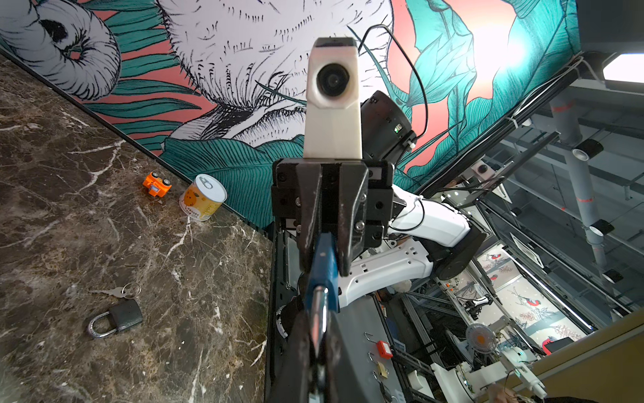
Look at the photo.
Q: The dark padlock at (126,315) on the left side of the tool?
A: Yes.
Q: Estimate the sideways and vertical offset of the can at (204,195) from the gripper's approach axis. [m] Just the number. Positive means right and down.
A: [-0.222, 0.122]
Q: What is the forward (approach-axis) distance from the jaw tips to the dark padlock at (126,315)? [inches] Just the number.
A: 5.2
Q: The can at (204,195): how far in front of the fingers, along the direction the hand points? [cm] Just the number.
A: 35.6
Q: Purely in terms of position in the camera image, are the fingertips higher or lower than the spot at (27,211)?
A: Lower.
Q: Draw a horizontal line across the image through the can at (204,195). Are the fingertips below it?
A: Yes.
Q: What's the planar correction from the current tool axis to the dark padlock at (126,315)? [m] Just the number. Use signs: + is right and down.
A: [-0.235, 0.167]
